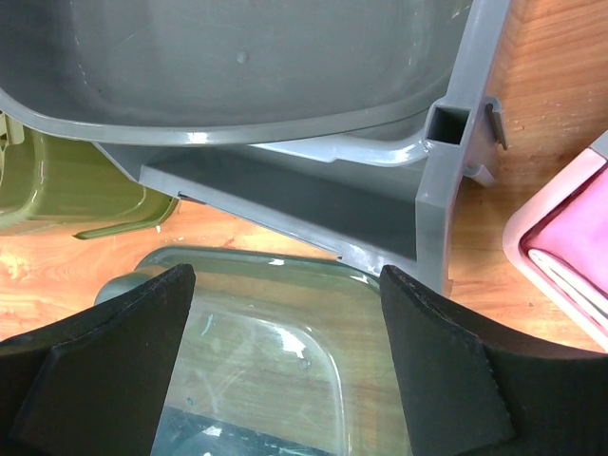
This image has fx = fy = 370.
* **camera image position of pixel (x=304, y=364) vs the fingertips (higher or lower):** lower
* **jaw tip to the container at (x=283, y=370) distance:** 26.1 centimeters
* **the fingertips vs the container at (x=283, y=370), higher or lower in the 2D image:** higher
